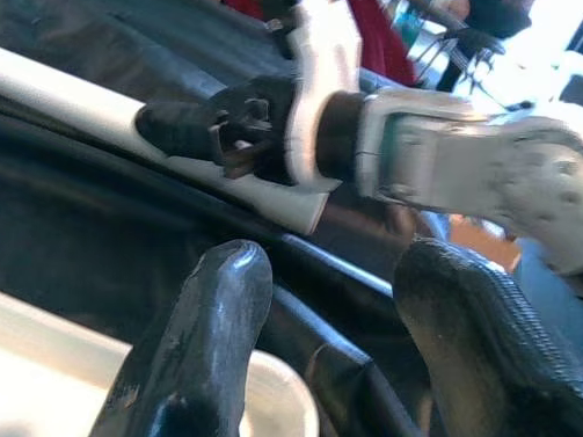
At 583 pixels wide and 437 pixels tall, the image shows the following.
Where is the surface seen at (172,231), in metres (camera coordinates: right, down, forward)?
(-0.063, 0.007, 0.250)

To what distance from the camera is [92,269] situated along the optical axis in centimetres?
22.0

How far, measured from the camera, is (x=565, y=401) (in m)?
0.056

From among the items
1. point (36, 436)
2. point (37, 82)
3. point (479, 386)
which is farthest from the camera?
point (37, 82)

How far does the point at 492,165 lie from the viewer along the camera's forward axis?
0.645ft

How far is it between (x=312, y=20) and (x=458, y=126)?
0.272ft

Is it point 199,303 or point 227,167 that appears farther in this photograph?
point 227,167

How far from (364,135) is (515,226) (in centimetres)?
7.7

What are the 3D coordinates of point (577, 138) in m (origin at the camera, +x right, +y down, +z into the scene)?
(0.109, -0.030, 0.177)

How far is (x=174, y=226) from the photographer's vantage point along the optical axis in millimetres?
253

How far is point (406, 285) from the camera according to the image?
0.100m

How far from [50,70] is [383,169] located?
20.3 cm

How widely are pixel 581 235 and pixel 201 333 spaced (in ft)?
0.579

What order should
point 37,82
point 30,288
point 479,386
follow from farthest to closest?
point 37,82, point 30,288, point 479,386

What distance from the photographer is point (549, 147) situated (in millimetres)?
183

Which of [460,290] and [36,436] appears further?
[36,436]

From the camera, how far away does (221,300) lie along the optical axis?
0.240 feet

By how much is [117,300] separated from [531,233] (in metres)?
0.183

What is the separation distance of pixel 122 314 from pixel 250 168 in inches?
3.58

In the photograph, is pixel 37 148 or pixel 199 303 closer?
pixel 199 303

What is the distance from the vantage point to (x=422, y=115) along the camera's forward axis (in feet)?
0.684

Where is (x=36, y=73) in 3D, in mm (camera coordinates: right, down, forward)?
(-147, -84, 270)

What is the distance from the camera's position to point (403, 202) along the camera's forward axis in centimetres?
22.3
